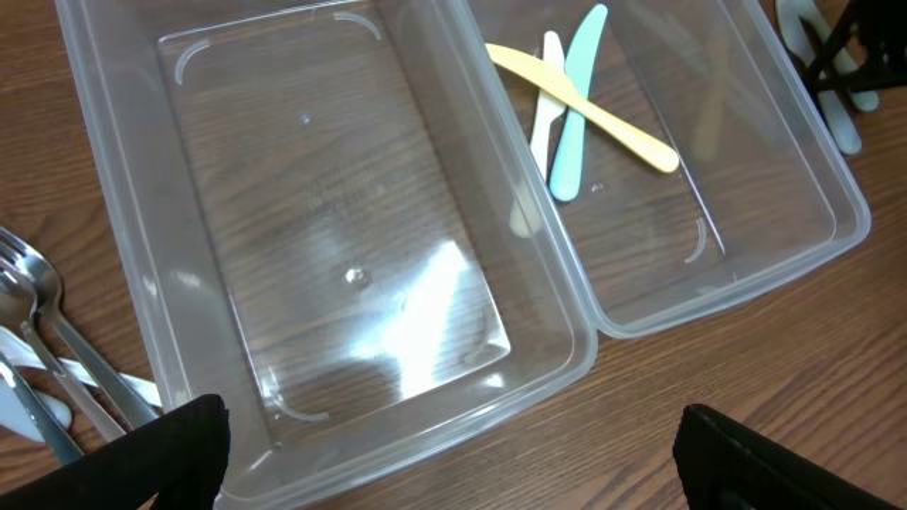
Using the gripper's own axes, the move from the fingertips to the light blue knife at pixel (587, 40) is 10.4 cm to the right, 6.6 cm up and 33.5 cm forward.
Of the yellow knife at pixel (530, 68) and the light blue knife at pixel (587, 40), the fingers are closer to the yellow knife.
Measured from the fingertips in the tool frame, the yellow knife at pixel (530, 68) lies 5.5 cm to the right, 4.7 cm up and 30.1 cm forward.
